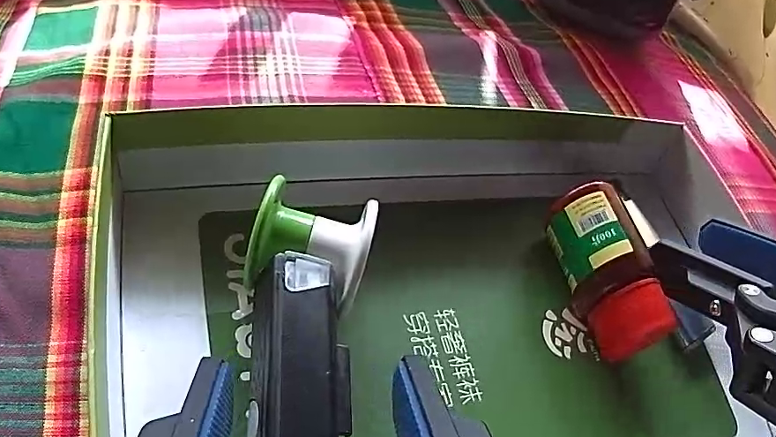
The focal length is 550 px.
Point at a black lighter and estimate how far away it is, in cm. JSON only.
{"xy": [297, 418], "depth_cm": 11.6}
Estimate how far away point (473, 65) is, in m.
0.264
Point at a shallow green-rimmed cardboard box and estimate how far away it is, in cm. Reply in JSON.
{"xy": [464, 283], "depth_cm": 17.7}
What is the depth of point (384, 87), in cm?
24.0
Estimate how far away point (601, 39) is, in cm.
32.6
